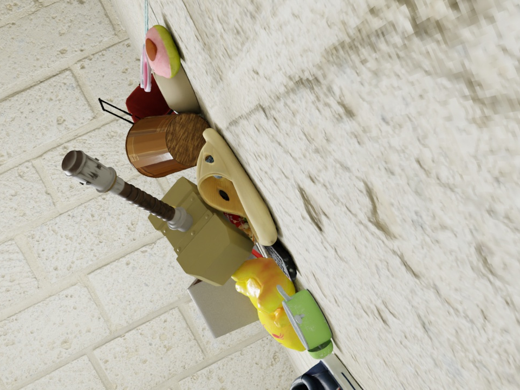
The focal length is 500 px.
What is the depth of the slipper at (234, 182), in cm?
80.4
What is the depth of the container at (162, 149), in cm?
98.5
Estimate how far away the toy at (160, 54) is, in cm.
85.6
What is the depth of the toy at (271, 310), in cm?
88.8
